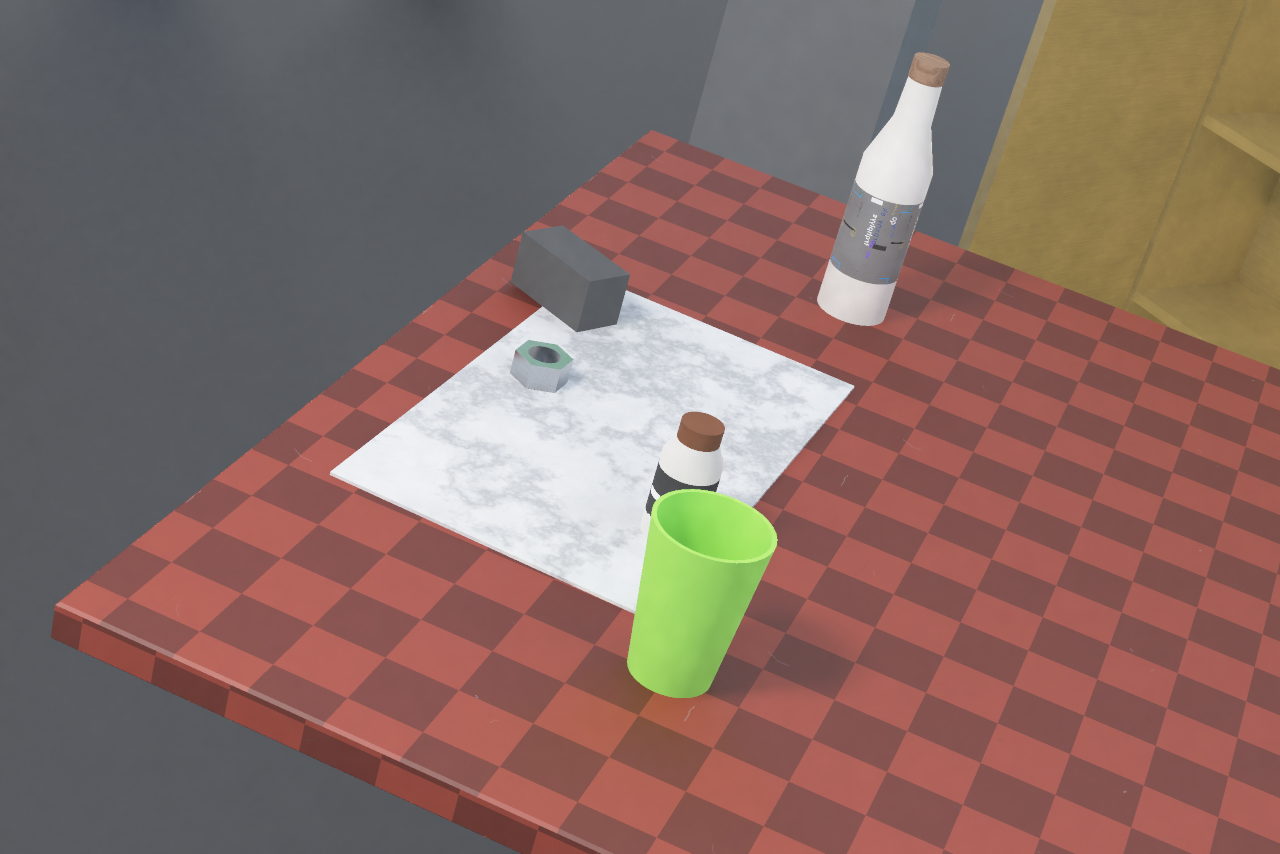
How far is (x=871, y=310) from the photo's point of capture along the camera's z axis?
1.897 m

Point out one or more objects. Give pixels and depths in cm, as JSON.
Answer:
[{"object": "cup", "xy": [695, 588], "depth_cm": 132.7}, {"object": "block", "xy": [570, 278], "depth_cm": 175.2}]

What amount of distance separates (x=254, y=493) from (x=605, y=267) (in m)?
0.415

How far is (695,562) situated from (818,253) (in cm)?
74.3

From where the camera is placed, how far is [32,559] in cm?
240.3

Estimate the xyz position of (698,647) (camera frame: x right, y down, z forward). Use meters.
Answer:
(0.035, 0.133, 1.354)

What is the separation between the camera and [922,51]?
3.338 m

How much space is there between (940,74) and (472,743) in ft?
2.540

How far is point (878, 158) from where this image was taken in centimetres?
184.0

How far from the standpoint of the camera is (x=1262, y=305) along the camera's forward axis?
2.638 meters

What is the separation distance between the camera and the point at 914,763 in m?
1.380

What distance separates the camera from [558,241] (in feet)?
5.854

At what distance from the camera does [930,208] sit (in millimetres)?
3893

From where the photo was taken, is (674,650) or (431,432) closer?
(674,650)

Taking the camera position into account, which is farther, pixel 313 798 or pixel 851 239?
pixel 313 798

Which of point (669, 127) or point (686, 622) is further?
point (669, 127)

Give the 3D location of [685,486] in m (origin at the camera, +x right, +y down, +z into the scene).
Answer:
(0.030, 0.040, 1.494)

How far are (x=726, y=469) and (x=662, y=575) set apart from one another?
0.304 m
